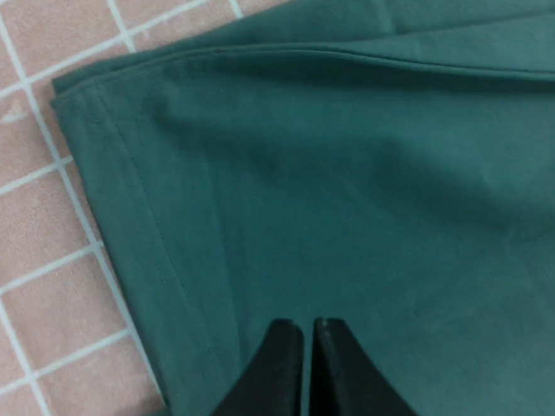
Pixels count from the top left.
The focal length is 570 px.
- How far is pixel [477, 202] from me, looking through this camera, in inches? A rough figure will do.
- 9 in.
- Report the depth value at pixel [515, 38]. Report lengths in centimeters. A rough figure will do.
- 22 cm.
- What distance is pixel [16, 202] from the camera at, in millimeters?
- 240 mm.
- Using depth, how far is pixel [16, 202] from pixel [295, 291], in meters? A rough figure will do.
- 0.12 m.
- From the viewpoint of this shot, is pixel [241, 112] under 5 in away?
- No.
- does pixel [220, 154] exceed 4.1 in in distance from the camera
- Yes.
